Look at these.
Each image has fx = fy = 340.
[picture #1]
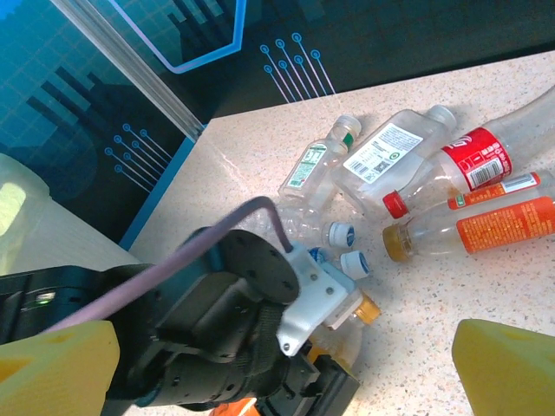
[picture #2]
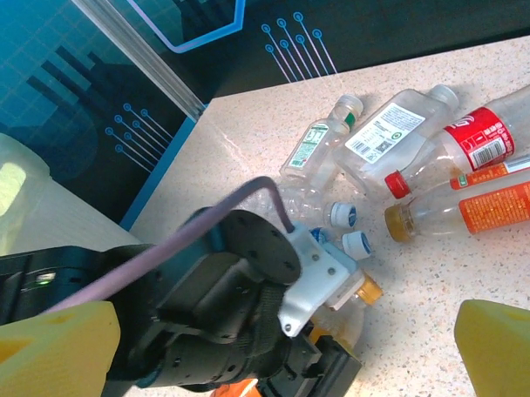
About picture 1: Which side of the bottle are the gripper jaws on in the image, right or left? Left.
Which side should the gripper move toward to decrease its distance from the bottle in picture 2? Right.
